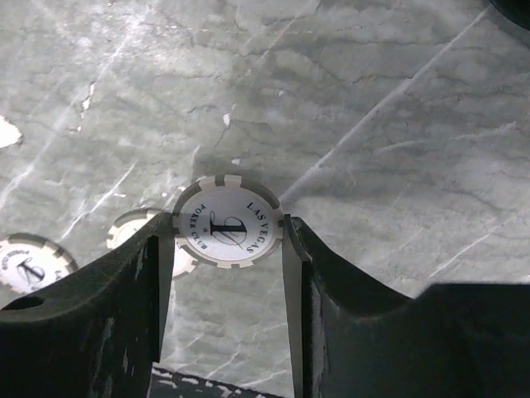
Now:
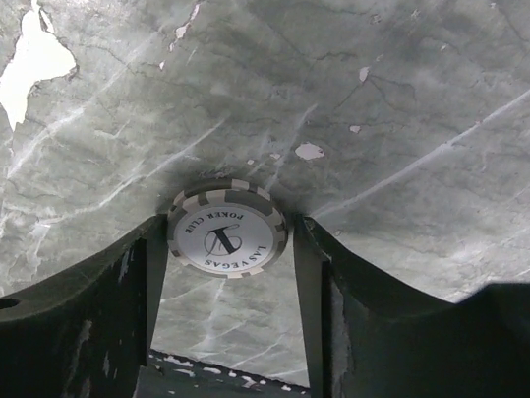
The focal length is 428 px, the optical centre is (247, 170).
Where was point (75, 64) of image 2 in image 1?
[20, 134]
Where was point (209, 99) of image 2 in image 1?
[120, 150]
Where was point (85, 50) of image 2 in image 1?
[25, 124]
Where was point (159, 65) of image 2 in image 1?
[77, 129]
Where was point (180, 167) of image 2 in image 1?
[113, 203]
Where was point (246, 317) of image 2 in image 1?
[203, 329]
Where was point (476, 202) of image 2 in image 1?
[361, 213]
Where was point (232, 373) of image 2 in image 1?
[208, 383]
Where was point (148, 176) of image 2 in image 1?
[92, 212]
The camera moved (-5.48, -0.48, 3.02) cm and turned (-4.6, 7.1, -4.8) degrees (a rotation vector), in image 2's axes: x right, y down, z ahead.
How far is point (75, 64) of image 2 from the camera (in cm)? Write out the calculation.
In image 1: (20, 134)
Lens distortion: small
Corrected for the turn = (20, 134) rotated by (4.6, -7.1, 4.8) degrees = (-51, 72)
Shift in x = -51 - 75 = -126 px
Pixels from centre = -51 - 247 = -298 px
Depth = (focal length × move right - pixels from centre × move ahead) / shift = (428 × (-5.48) - (-298) × 3.02) / (-126) = (-2345.44 - (-899.96)) / (-126) = -1445.48 / (-126) = 11.5 cm
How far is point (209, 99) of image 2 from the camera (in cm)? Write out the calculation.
In image 1: (120, 150)
Lens distortion: small
Corrected for the turn = (120, 150) rotated by (4.6, -7.1, 4.8) degrees = (62, 100)
Shift in x = 62 - 209 = -147 px
Pixels from centre = 62 - 247 = -185 px
Depth = (focal length × move right - pixels from centre × move ahead) / shift = (428 × (-5.48) - (-185) × 3.02) / (-147) = (-2345.44 - (-558.7)) / (-147) = -1786.74 / (-147) = 12.2 cm
